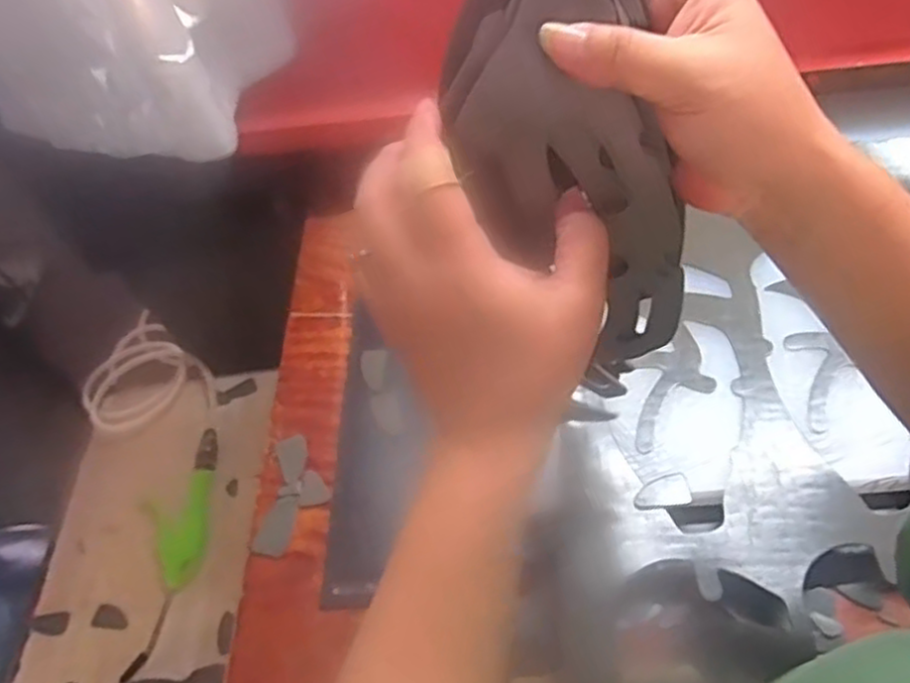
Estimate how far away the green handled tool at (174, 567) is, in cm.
81.7
